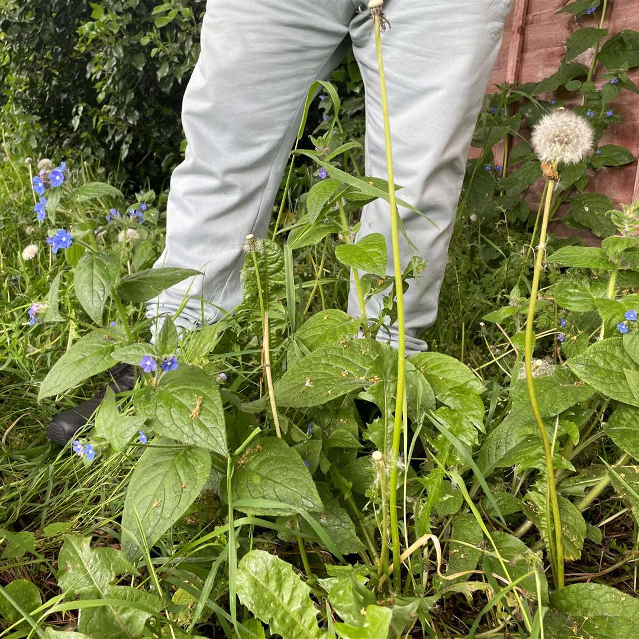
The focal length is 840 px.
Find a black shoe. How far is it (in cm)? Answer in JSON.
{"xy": [87, 407], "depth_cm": 119.1}
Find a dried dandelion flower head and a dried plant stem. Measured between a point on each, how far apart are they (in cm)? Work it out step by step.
Dried dandelion flower head: pixel (562, 137), depth ≈ 73.7 cm
Dried plant stem: pixel (397, 300), depth ≈ 72.2 cm
Offset in the image plane ≈ 20.5 cm
Depth offset = 73.7 - 72.2 = 1.5 cm
Total distance = √(offset in the image plane² + depth offset²) = √(20.5² + 1.5²) = 20.6 cm
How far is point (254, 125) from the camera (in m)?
1.220
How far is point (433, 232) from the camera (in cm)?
116.4
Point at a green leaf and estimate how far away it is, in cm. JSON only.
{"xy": [161, 494], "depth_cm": 78.5}
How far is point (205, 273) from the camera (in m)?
1.276
